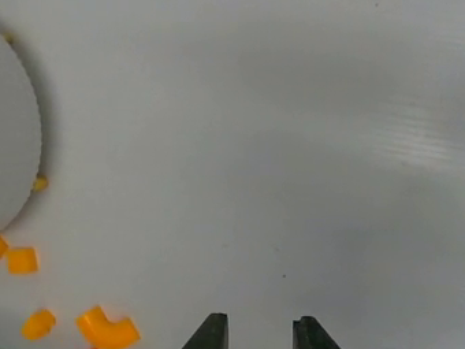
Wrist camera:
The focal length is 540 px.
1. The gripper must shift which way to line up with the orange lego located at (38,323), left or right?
Left.
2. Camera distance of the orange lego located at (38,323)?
35 centimetres.
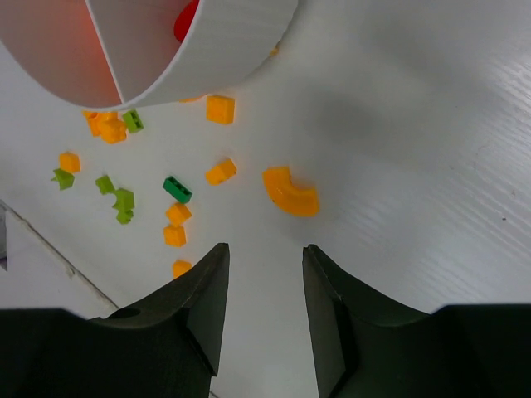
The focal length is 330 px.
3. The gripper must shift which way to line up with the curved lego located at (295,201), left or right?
Right.
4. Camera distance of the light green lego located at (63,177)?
32 centimetres.
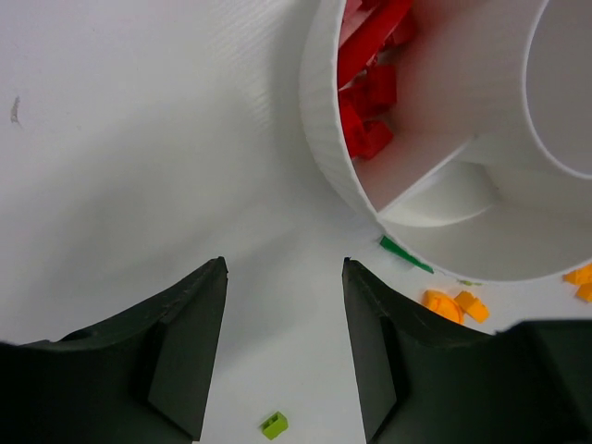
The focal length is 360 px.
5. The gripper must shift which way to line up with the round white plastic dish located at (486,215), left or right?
Right.
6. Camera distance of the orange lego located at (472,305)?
24 centimetres.
